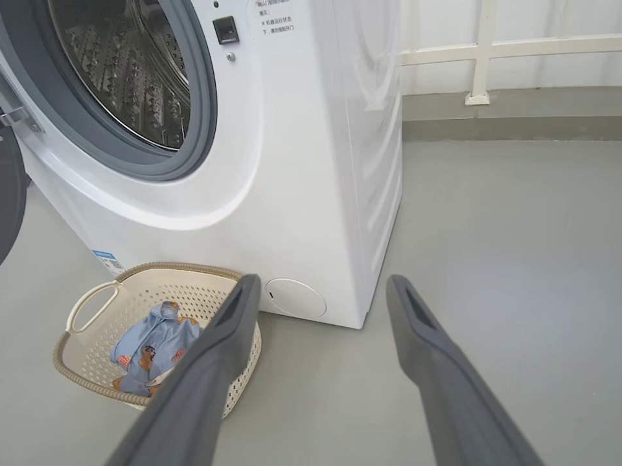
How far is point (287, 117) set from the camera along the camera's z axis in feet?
1.02

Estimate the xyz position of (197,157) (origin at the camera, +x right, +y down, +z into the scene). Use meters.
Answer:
(-0.142, -0.096, 0.411)

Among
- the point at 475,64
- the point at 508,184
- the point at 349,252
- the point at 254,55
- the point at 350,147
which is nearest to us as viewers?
the point at 254,55

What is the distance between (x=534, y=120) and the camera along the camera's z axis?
2.892 ft

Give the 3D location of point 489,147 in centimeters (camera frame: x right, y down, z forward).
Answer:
(52.4, -25.2, 93.2)

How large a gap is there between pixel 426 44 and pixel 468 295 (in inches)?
31.97

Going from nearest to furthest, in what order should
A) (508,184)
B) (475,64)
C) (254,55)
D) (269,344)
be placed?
1. (254,55)
2. (269,344)
3. (508,184)
4. (475,64)

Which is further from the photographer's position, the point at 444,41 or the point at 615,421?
the point at 444,41

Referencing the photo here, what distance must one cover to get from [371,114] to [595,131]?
812 millimetres

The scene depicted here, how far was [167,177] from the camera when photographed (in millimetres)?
456

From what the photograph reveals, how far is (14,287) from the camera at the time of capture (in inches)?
33.04

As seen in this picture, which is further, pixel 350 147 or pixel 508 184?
pixel 508 184

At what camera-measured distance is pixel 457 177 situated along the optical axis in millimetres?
844

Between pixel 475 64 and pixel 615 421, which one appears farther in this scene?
pixel 475 64

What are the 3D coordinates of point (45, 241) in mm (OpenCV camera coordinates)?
(-830, 27, 1002)

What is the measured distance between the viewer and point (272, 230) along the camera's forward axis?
427 mm

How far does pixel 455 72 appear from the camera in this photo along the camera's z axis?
101.7 cm

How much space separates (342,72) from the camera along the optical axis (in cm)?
31.3

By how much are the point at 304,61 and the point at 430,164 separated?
738 millimetres

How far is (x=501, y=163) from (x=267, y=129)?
77.2cm

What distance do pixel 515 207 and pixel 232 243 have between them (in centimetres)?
62.0

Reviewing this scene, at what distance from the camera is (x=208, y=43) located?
1.008ft

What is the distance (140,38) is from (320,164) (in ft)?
1.50
